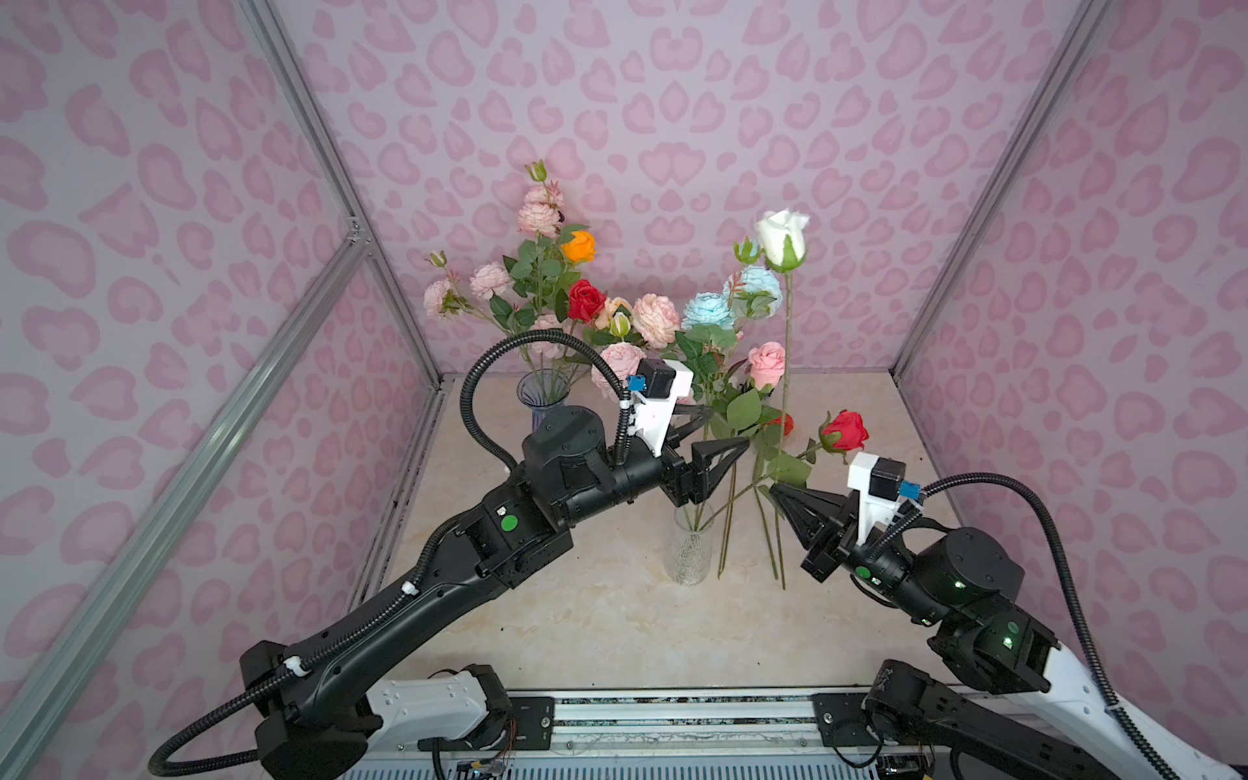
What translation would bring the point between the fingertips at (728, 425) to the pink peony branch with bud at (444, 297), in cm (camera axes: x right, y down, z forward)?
-44.4, -21.9, 30.7
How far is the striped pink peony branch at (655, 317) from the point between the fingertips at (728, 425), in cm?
21.3
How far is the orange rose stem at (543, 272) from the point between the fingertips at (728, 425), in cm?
49.0
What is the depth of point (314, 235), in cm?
83.6
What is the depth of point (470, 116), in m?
0.832
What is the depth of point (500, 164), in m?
0.890
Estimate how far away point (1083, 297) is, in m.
0.768
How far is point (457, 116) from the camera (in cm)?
82.8
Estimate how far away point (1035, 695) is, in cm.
44.8
